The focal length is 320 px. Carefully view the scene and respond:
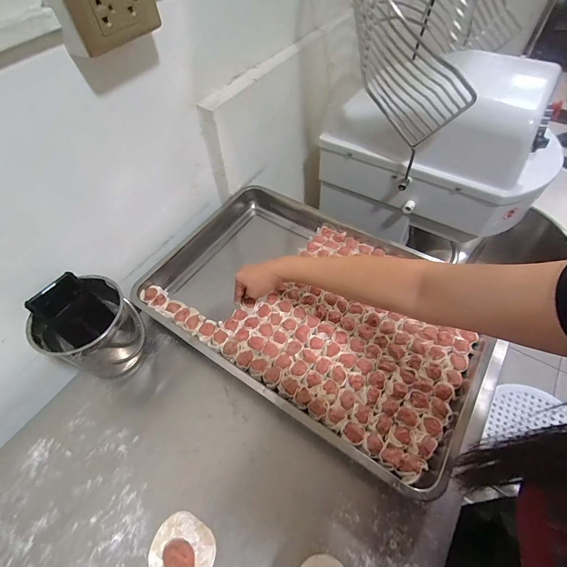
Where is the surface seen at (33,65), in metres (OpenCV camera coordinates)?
(-0.319, -0.278, 0.412)

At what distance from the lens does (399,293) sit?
0.39 metres

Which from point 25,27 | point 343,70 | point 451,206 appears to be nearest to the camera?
point 25,27

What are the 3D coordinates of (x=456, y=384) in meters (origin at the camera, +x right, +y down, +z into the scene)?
(0.268, 0.157, 0.501)

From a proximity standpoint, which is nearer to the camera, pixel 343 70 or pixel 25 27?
pixel 25 27

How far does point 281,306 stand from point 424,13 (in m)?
0.84

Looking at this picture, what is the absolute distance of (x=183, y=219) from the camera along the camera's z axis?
2.234 ft

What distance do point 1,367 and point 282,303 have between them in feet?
1.46

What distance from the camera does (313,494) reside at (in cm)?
44.4

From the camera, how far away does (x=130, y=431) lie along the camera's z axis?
0.50 m

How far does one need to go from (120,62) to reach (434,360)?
65.2cm

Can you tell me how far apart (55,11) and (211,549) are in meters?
0.67

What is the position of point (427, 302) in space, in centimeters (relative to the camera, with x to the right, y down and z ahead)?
(16.2, 2.1, 36.5)

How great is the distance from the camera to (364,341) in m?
0.55

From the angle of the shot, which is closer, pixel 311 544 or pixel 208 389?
pixel 311 544

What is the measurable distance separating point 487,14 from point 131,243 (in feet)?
3.15

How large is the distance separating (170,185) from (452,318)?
0.54 m

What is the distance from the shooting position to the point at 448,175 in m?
0.71

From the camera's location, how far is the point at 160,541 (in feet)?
1.39

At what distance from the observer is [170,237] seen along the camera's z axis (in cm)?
66.6

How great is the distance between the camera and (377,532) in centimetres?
41.8

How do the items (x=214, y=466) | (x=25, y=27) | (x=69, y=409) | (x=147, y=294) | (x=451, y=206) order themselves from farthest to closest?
1. (x=451, y=206)
2. (x=147, y=294)
3. (x=69, y=409)
4. (x=214, y=466)
5. (x=25, y=27)

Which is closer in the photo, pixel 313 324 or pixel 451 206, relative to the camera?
pixel 313 324
